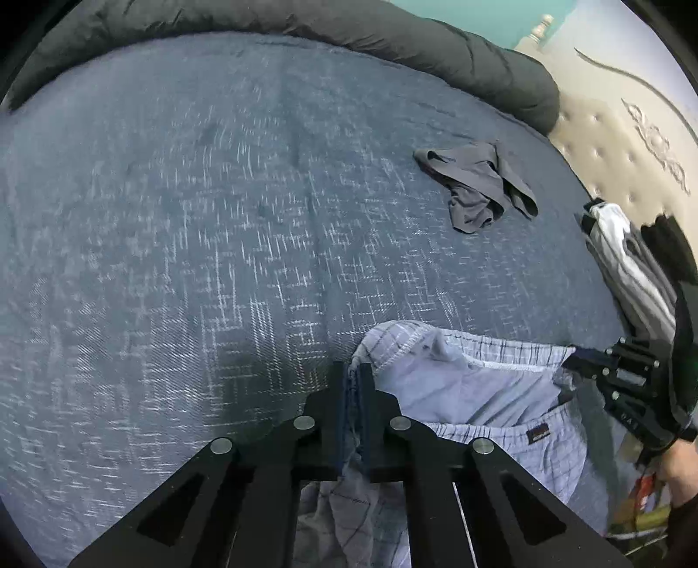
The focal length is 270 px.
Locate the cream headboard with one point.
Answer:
(632, 109)

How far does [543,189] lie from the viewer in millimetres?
413

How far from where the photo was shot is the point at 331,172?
0.205m

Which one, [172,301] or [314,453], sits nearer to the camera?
[314,453]

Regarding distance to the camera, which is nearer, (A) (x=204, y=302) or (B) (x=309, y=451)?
(B) (x=309, y=451)

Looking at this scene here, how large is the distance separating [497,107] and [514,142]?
9.47 inches

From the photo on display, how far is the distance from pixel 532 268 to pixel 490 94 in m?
0.660

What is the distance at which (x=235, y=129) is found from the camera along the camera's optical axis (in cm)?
19.1

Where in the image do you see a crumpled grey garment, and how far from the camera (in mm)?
(480, 184), 249 mm

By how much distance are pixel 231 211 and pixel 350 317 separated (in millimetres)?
103

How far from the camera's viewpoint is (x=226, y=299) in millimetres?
135

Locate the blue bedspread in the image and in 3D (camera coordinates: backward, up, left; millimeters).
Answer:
(217, 219), at (-151, 50, 84)

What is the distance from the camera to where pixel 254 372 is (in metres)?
0.126

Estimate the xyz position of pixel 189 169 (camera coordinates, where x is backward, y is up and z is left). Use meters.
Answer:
(-0.158, 0.096, 0.120)

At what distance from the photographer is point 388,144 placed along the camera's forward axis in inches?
10.19

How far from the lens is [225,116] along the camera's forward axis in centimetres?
19.6

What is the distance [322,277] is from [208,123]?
0.189m

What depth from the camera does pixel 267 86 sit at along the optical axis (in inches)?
9.60

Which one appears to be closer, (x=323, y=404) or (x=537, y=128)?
(x=323, y=404)

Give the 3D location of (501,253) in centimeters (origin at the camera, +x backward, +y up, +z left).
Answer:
(-24.7, 4.7, -15.7)
